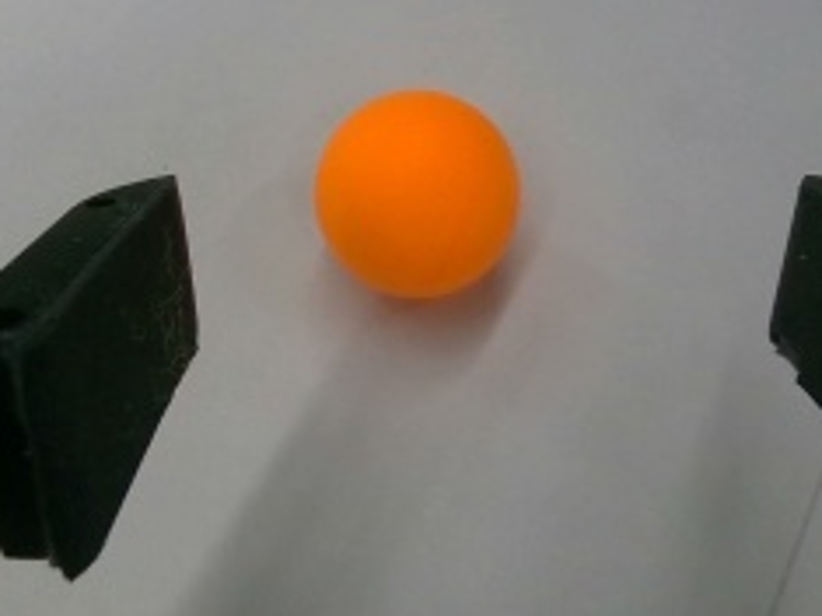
How much distance separates the camera from the orange ball? [mm]
Answer: Estimated at 131 mm.
Check whether the width of the orange ball is under 60 mm. Reply YES or NO.
Answer: YES
